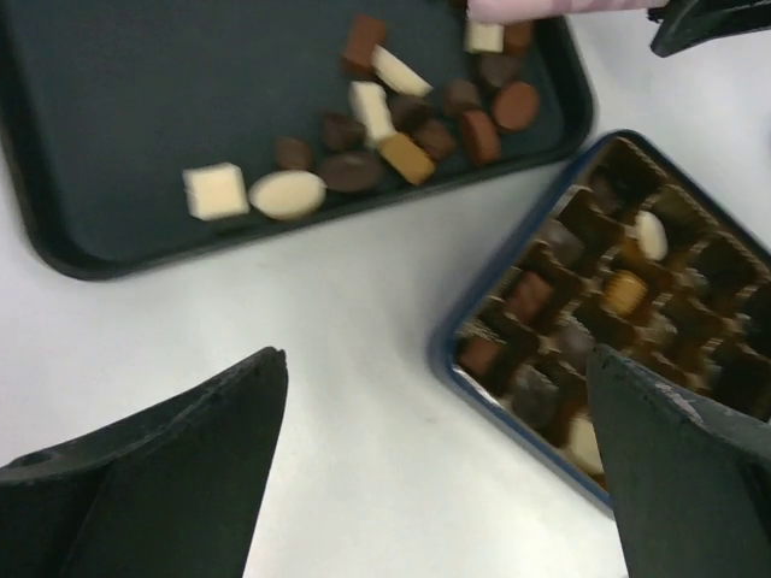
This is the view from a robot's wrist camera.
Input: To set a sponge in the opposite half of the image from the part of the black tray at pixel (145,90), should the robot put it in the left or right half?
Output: right
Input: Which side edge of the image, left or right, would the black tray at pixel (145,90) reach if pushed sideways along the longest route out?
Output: right
